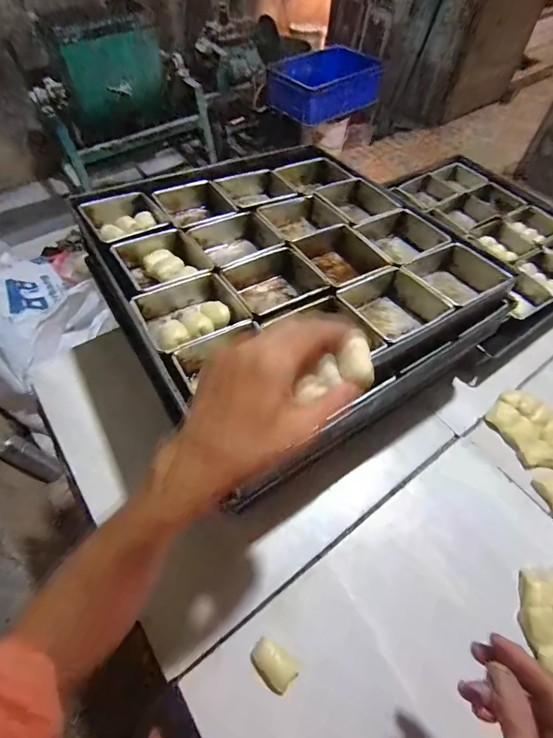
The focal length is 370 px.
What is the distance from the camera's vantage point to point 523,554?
1.545 feet

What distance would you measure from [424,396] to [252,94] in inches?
100.02

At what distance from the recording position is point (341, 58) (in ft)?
7.146

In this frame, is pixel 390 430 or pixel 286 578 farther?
pixel 390 430

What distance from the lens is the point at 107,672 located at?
378 mm

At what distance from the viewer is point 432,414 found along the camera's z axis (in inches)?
23.26

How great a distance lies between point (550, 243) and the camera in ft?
2.595

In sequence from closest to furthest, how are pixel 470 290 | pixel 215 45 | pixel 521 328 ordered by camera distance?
pixel 470 290 < pixel 521 328 < pixel 215 45

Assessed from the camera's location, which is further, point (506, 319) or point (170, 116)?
point (170, 116)

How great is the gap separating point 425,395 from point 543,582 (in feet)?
0.915

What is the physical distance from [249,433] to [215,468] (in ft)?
0.097

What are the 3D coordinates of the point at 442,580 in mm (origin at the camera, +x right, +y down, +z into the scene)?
(208, 264, 460)

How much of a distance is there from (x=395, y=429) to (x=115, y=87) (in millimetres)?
2367

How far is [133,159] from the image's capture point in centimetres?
233.4

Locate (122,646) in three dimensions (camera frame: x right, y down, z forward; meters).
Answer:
(-0.165, 0.298, 0.397)

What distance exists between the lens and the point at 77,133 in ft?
6.692

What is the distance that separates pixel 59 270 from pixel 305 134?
1642mm

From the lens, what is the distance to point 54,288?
1595 millimetres

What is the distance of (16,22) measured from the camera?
6.281 feet

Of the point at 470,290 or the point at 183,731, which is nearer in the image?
the point at 183,731

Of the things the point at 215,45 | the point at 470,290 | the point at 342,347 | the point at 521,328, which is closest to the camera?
the point at 342,347

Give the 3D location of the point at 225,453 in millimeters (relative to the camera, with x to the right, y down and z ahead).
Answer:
(-30, 50, 221)

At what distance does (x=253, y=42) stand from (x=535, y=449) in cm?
263.3
